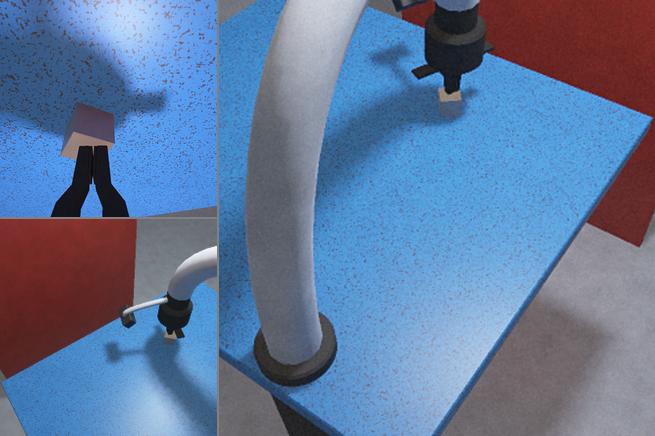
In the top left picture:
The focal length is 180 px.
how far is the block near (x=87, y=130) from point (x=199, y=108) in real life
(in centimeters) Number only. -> 9.5
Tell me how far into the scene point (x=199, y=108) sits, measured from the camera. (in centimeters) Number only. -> 15.4
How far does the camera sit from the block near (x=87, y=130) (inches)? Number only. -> 5.1
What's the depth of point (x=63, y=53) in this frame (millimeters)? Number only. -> 119
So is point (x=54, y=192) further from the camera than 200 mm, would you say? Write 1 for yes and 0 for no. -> 1
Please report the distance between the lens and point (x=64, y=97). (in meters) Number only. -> 0.144
